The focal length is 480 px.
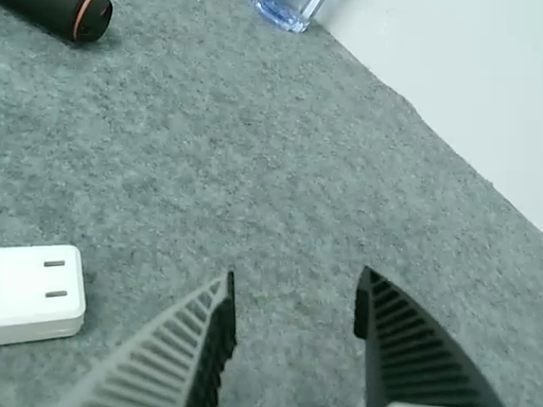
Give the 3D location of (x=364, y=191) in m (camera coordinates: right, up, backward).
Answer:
(0.066, 0.009, -0.336)

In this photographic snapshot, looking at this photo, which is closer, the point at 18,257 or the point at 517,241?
the point at 18,257

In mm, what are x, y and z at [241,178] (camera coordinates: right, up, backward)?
(-18, 15, -283)

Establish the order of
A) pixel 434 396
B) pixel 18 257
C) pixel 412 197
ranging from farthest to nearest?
pixel 412 197 > pixel 18 257 > pixel 434 396

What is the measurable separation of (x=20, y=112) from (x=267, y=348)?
6.45 inches

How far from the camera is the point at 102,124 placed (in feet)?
0.838

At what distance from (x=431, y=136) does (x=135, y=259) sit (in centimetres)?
32.0

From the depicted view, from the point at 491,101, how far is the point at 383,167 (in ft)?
0.444

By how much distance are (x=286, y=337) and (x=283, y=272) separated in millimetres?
36

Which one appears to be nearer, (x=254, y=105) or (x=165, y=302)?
(x=165, y=302)

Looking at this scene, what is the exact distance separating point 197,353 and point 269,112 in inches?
10.21

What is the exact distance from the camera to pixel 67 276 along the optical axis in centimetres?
17.6

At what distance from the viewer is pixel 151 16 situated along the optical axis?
33.4 centimetres

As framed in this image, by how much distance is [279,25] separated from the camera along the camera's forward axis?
416 millimetres

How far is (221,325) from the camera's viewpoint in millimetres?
111

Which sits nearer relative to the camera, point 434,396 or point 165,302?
point 434,396

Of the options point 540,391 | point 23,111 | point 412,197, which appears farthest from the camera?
point 412,197

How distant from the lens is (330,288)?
0.872ft

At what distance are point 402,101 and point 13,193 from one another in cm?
35.3

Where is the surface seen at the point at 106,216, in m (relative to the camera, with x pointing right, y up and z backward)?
(-0.076, -0.006, -0.224)

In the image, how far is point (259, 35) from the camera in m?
0.393

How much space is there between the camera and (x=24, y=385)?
16.9 cm

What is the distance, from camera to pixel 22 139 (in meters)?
0.227
